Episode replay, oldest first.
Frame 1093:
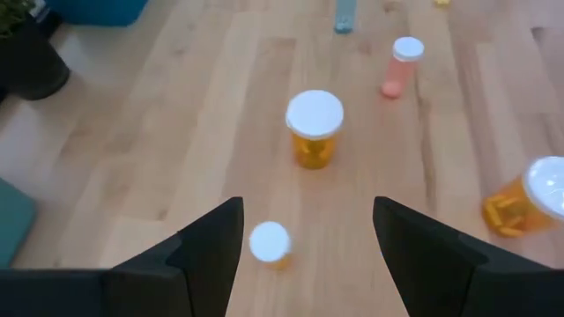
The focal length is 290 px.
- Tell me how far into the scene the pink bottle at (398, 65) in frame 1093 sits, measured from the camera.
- Roughly 26.6 centimeters.
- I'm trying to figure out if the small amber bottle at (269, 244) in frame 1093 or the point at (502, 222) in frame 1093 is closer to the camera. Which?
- The small amber bottle at (269, 244) in frame 1093.
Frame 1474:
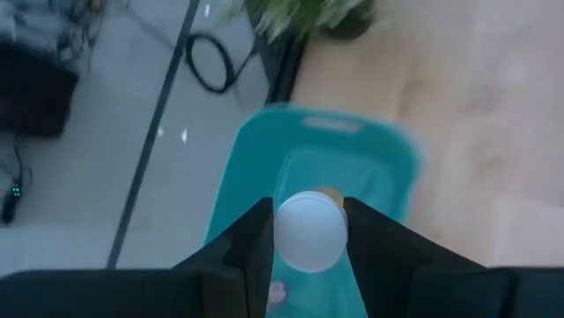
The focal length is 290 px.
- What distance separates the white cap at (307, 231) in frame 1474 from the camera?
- Roughly 9.3 centimeters.
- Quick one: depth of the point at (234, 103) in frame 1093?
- Roughly 32.0 centimeters.
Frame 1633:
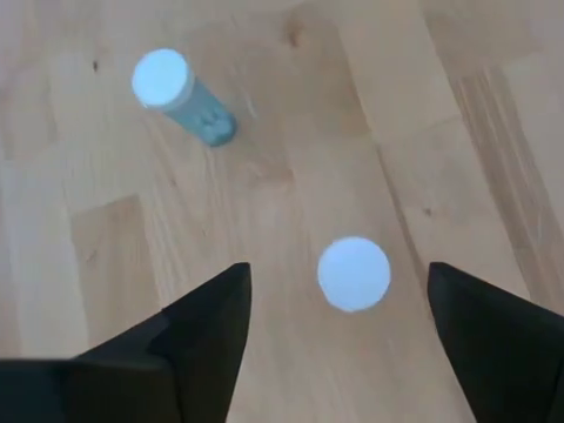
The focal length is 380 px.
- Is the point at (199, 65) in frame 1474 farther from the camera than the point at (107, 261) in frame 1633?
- Yes.
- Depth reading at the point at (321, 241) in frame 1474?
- Roughly 9.2 centimeters.
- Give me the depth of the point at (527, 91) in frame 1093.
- Roughly 30.1 centimeters.
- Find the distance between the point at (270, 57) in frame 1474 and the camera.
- Roughly 31.4 centimeters.
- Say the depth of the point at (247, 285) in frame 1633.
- Roughly 10.0 centimeters.
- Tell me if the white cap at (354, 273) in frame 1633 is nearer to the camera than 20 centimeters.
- Yes.
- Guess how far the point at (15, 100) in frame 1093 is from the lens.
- Roughly 34.4 centimeters.
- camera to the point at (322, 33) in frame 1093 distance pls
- Roughly 36.4 centimeters.
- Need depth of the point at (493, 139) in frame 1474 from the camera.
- Roughly 23.5 centimeters.
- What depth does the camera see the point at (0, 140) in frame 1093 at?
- Roughly 31.7 centimeters.
